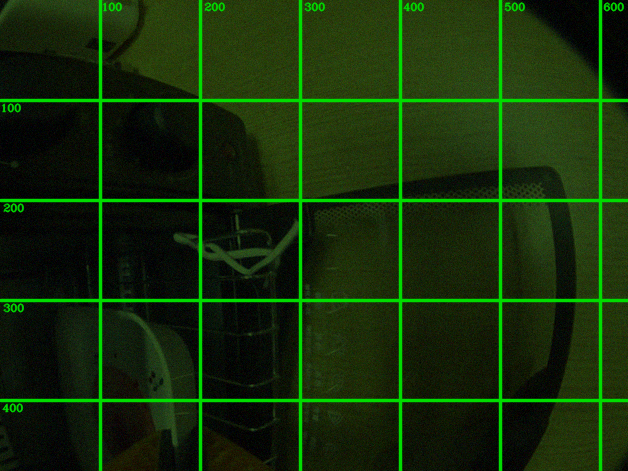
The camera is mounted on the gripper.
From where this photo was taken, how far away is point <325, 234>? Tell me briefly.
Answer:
That's 0.186 m.
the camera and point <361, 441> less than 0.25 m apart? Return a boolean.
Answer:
true
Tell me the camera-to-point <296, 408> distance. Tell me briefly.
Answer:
Close to 0.184 m.
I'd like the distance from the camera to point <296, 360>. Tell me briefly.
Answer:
Estimated at 0.188 m.
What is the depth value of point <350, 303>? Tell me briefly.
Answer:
About 0.177 m from the camera.
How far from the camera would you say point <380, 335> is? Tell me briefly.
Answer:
Somewhere near 0.167 m.
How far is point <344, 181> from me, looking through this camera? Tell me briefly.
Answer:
Depth: 0.183 m.
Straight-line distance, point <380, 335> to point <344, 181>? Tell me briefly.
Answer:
0.092 m or so.
